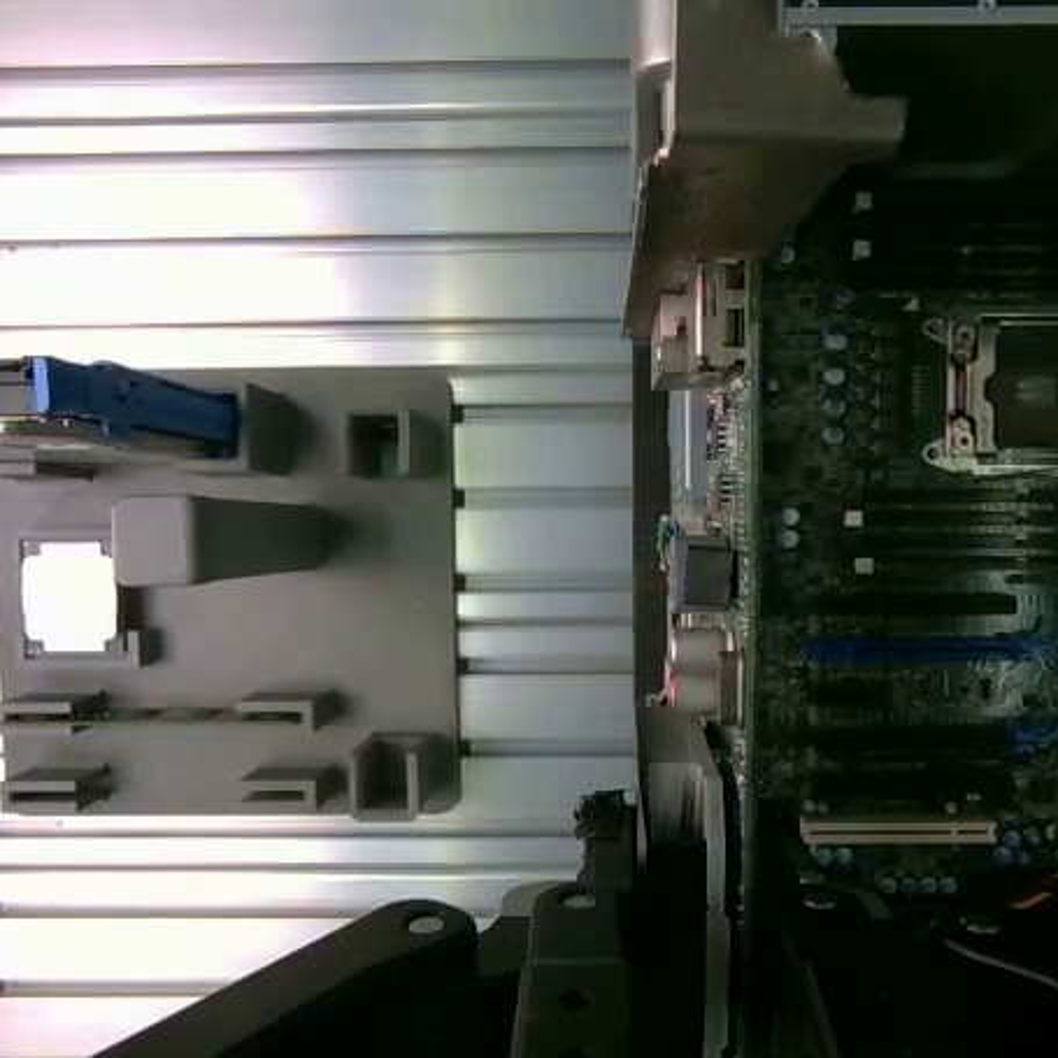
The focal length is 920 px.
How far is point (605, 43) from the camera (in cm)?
41.6
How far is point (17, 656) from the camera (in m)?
0.423
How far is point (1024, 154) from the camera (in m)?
0.376
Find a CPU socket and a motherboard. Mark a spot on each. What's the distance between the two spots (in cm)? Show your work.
CPU socket: pixel (1038, 401), depth ≈ 40.5 cm
Motherboard: pixel (1033, 452), depth ≈ 40.7 cm
Gap in the image plane ≈ 2.3 cm
Depth gap = 40.7 − 40.5 = 0.2 cm
Distance = √(gap in the image plane² + depth gap²) = √(2.3² + 0.2²) = 2.3 cm
